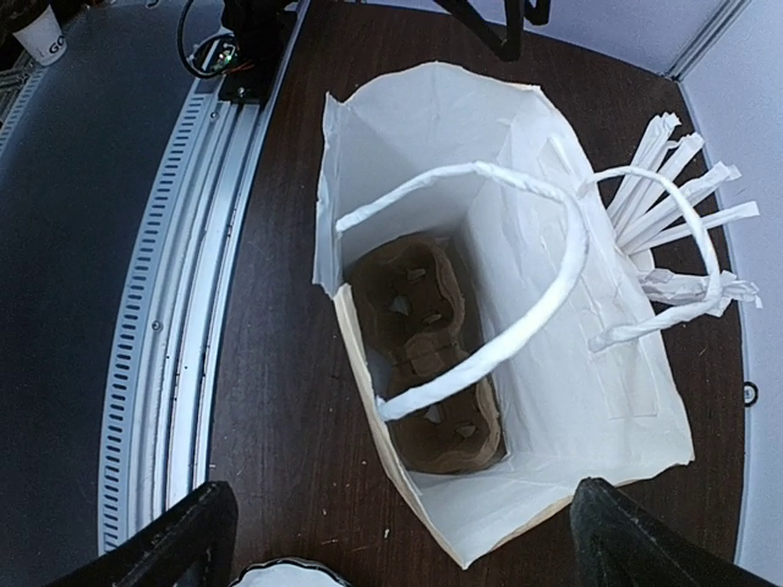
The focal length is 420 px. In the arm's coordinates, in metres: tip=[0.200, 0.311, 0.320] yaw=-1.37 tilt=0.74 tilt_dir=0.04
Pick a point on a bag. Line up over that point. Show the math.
Bag: pixel (442, 152)
Where the gripper would land: (358, 445)
Error right in the image: about 0.040 m
Error up in the image: about 0.177 m
Image right, in the arm's axes = (cos(yaw), sin(yaw)) = (cos(-1.37), sin(-1.37)) = (0.199, -0.980)
Image up, in the arm's axes = (-sin(yaw), cos(yaw)) = (0.980, 0.199)
Move = error right * image right + error up * image up = 0.040 * (0.199, -0.980) + 0.177 * (0.980, 0.199) = (0.181, -0.004) m
New position = tip + move = (0.200, 0.311) + (0.181, -0.004) = (0.381, 0.307) m
Length of the move = sqrt(0.181^2 + (-0.004)^2) = 0.181 m
Lined up before the move (within 0.02 m)? 0.181 >= 0.02, so no
